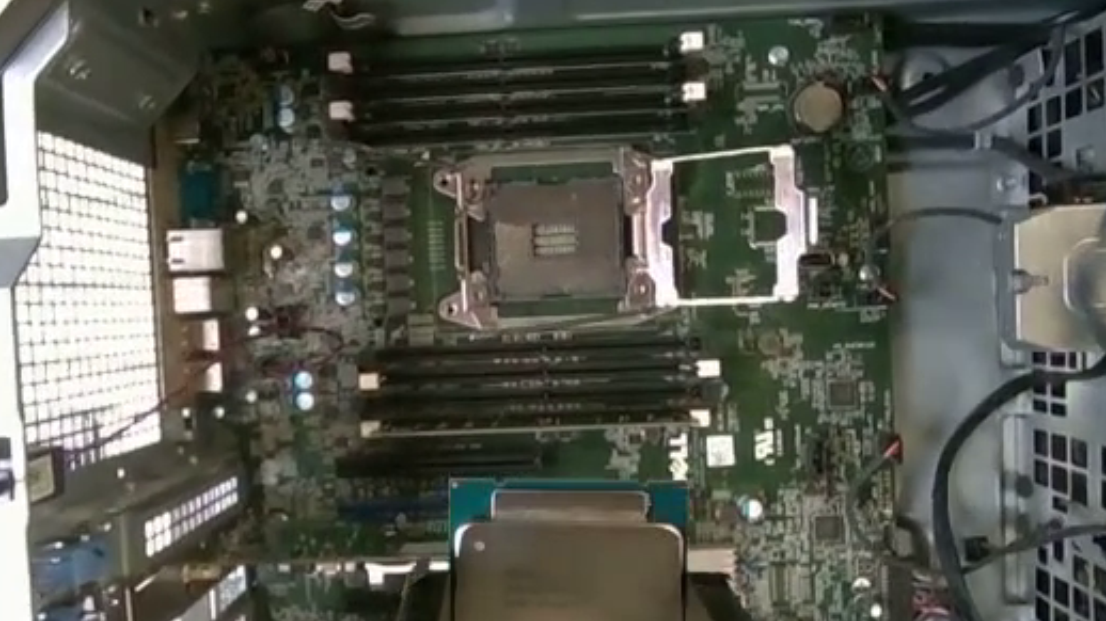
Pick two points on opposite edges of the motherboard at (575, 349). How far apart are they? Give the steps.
Physical size ≈ 28.4 cm
Endpoints: (240, 362), (886, 338)
Apparent size = √((886 − 240)² + (362 − 338)²) = 646 px
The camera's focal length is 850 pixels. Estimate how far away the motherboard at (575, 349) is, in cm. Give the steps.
Depth = focal length × physical size / apparent size = 850 × 28.4 / 646 = 37.4 cm
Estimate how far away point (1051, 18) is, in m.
0.365
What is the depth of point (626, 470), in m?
0.373
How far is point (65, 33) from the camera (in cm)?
24.1
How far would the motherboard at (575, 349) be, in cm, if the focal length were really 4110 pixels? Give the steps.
Depth = focal length × physical size / apparent size = 4110 × 28.4 / 646 = 180.7 cm
